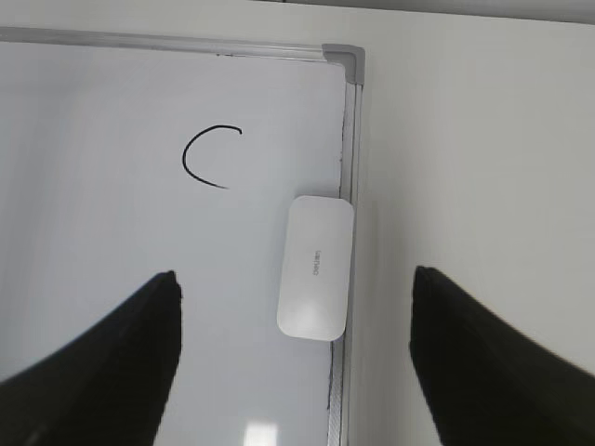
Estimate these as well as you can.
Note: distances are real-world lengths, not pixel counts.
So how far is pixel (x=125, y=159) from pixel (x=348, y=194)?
23.4 cm
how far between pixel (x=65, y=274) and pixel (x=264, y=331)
20.2 cm
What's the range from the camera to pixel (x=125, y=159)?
47.9 cm
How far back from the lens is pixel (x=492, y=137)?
48.1 cm
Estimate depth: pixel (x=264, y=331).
42.6 cm
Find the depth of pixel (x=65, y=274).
44.7 cm
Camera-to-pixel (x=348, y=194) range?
46.0 cm
